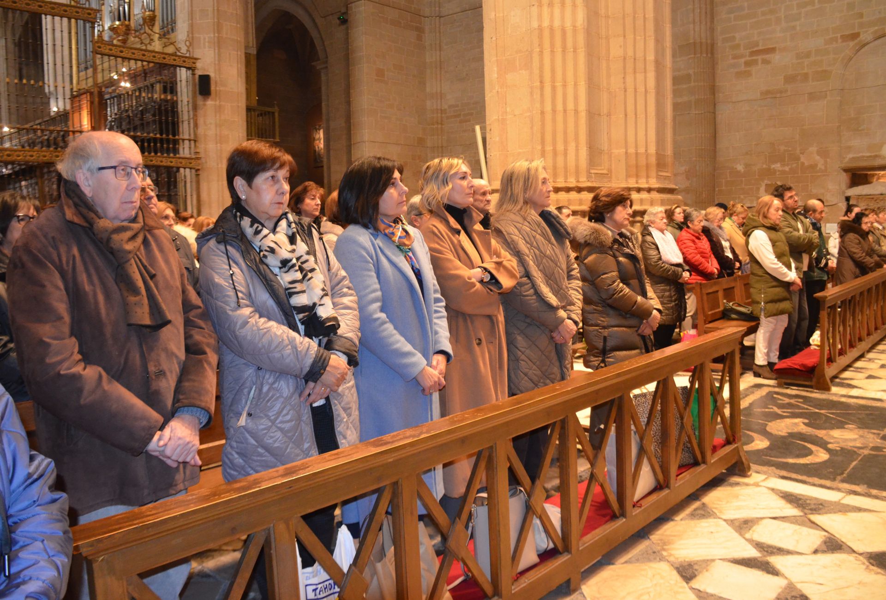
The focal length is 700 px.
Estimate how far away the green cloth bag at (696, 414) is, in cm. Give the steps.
Endpoints: (711, 393), (696, 435)
True size ≈ 23.7 cm
Apparent size = √((711 − 696)² + (435 − 393)²) = 45 px
Depth = focal length × true size ÷ apparent size = 700 × 23.7 ÷ 45 = 368.7 cm
